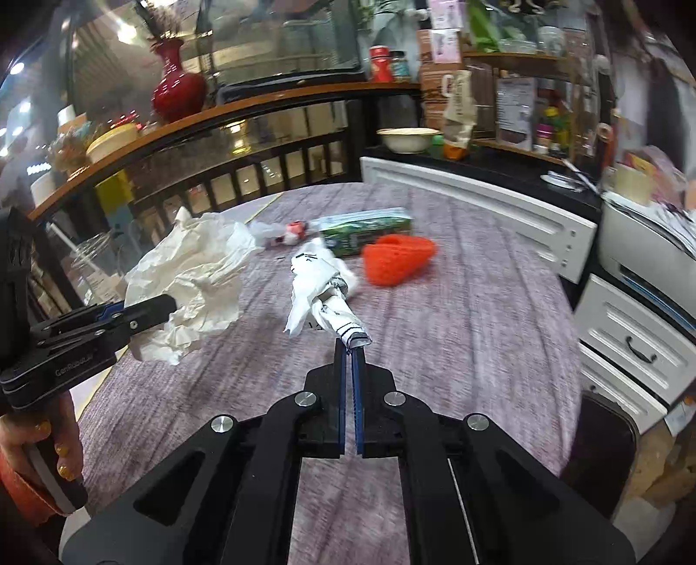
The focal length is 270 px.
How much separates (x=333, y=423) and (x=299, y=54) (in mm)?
1443

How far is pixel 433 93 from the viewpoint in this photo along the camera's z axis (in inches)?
30.70

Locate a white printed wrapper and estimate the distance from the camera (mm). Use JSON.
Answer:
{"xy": [324, 296], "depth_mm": 144}

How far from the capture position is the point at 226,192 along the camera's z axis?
1260 millimetres

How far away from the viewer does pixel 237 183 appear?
1260mm

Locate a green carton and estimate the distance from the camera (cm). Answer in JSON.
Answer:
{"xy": [366, 230], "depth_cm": 34.1}

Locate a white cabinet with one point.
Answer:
[631, 330]

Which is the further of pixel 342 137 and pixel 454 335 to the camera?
pixel 342 137

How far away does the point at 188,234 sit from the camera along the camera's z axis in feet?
0.609

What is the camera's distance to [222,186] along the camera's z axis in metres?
1.230

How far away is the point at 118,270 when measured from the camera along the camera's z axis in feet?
2.789

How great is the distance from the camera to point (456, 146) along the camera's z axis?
60.8 cm

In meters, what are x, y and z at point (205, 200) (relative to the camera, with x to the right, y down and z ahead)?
(-0.754, -0.423, 1.209)

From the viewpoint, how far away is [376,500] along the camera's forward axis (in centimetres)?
13.3

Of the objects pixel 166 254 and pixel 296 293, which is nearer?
pixel 296 293

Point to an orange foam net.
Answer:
(398, 257)

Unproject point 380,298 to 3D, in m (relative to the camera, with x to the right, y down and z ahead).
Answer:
(0.034, 0.018, 0.295)

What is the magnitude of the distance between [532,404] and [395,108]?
1407 millimetres

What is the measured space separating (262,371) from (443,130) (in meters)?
0.758

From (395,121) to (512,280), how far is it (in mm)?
1239

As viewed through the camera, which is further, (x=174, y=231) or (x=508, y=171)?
(x=508, y=171)
